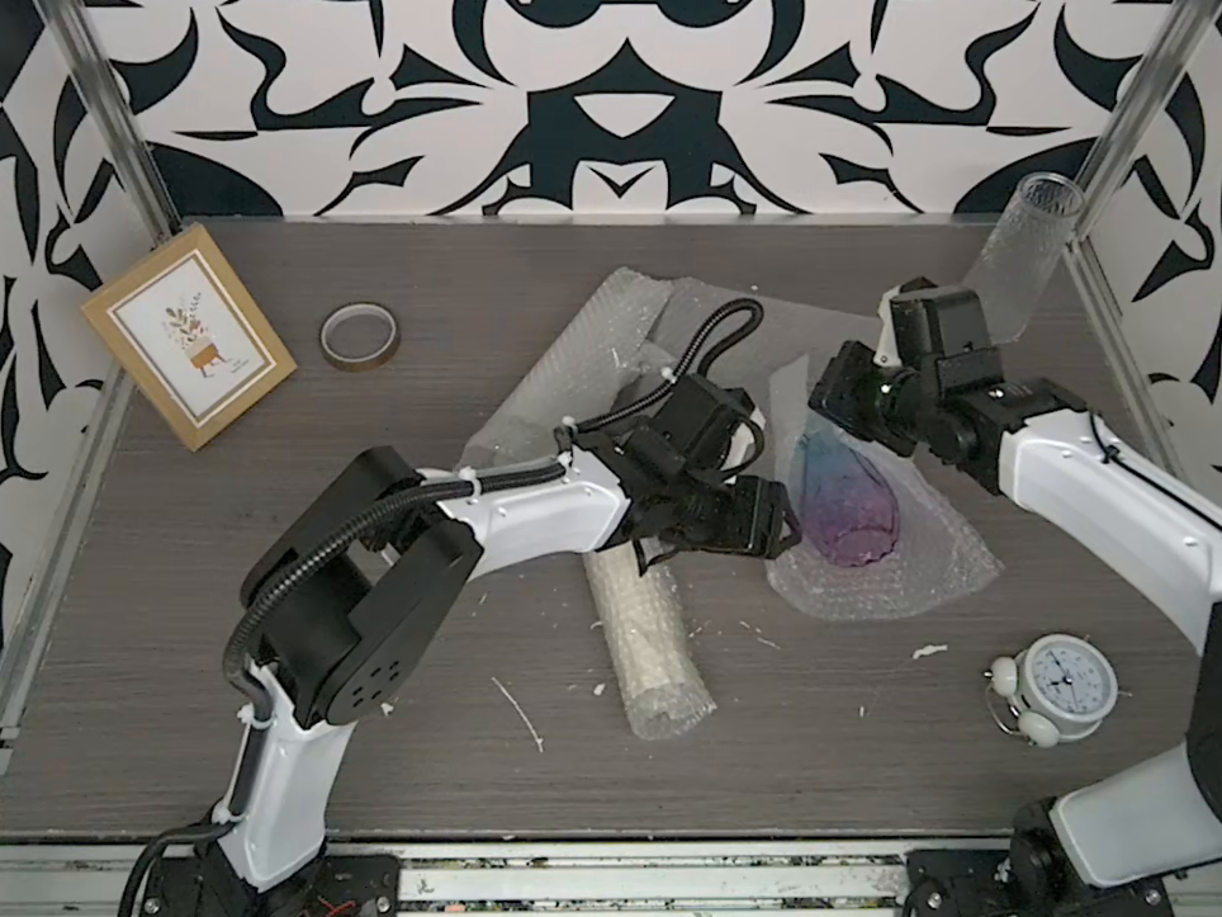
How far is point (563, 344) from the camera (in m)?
1.020
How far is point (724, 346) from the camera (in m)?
0.830
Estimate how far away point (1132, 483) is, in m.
0.552
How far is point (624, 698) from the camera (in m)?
0.816
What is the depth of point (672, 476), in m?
0.739
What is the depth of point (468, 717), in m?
0.853
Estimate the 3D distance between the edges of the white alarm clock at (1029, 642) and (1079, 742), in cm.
8.7
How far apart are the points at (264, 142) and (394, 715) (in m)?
0.686
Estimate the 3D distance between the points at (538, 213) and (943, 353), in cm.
67.0
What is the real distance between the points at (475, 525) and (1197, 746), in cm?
38.9
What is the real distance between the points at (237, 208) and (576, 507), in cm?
79.2
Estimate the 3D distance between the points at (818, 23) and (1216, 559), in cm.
73.3
